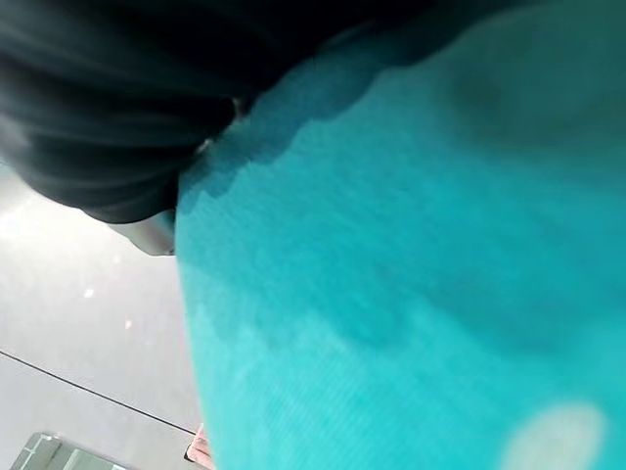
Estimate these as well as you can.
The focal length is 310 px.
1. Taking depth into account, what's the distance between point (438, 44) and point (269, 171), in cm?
4.2 centimeters
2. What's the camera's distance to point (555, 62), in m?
0.055 meters
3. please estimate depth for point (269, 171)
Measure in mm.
71 millimeters
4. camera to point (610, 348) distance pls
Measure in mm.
37 millimeters
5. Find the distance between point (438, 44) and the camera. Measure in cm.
6.0 centimeters
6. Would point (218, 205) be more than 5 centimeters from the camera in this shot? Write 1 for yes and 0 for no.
1
